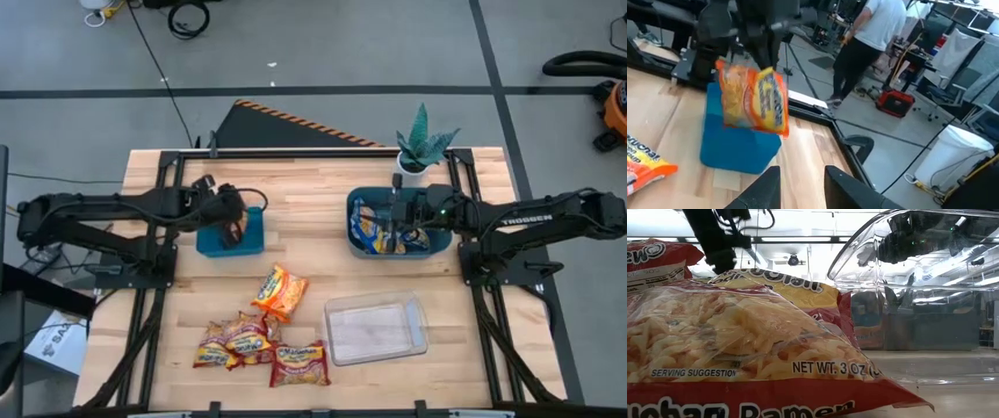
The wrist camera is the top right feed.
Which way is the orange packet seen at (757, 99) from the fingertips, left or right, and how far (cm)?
4.4 cm to the left
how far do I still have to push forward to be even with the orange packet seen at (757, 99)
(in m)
0.244 m
